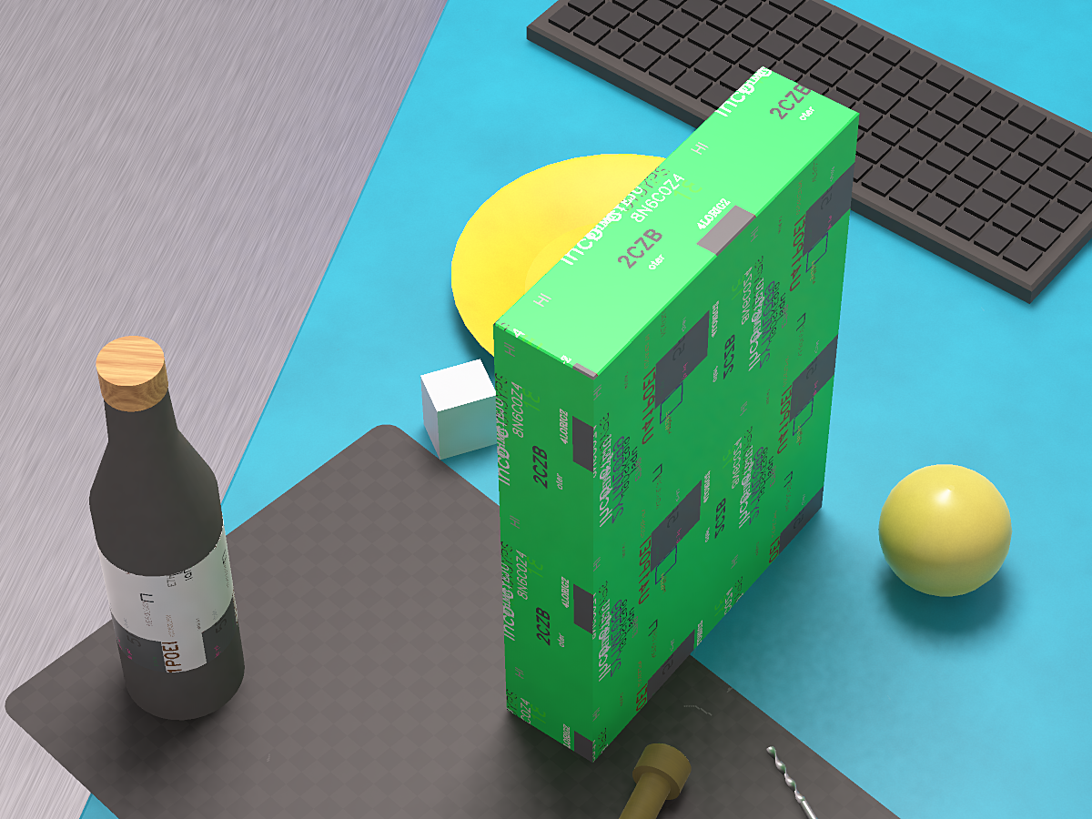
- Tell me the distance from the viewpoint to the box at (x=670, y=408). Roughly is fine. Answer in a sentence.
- The distance from the camera to the box at (x=670, y=408) comes out to 4 feet.
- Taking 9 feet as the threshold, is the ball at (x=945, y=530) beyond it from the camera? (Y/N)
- N.
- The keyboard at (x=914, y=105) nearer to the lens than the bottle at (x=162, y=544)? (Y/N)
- N.
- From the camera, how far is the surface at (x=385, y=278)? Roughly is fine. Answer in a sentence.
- The scene depth at the surface at (x=385, y=278) is 5 feet.
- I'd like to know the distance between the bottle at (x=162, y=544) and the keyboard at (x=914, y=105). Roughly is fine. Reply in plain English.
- Straight-line distance, the bottle at (x=162, y=544) to the keyboard at (x=914, y=105): 2 feet.
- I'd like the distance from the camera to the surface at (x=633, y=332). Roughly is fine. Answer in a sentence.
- In camera coordinates, the surface at (x=633, y=332) has a depth of 4 feet.
